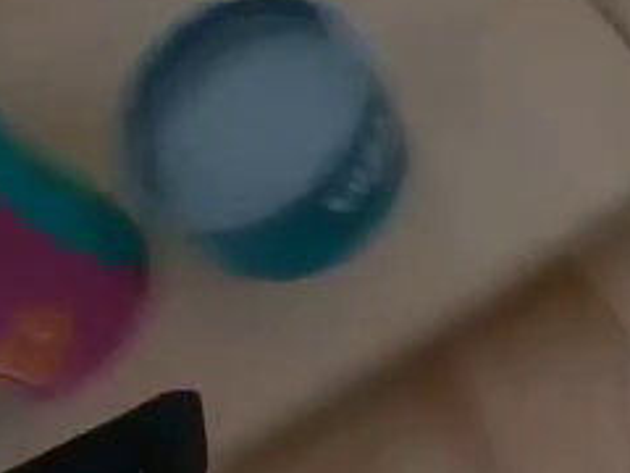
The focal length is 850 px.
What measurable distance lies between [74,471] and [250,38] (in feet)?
0.466

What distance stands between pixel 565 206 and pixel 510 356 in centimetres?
5.5

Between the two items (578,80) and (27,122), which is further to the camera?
(27,122)

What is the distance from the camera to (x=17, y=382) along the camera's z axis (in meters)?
0.211

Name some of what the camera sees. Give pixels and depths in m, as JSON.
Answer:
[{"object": "teal can", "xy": [266, 127], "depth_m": 0.195}]

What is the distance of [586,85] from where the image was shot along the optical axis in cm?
19.9

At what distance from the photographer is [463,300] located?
19.1 centimetres

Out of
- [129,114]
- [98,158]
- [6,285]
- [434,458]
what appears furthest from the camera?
[98,158]

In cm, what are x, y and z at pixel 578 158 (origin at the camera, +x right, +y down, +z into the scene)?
(6.1, -1.8, 19.3)

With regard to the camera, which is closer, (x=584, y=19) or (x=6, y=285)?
(x=6, y=285)

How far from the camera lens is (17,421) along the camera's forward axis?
0.232m

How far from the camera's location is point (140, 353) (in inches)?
8.83

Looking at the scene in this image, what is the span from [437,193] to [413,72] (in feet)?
0.119

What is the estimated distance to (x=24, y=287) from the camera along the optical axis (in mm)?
186

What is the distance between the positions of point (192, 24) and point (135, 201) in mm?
57

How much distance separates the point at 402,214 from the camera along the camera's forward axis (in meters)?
0.207

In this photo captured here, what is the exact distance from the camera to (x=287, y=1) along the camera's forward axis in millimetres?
202

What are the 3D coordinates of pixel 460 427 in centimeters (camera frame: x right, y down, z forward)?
(4.0, 5.2, 22.5)
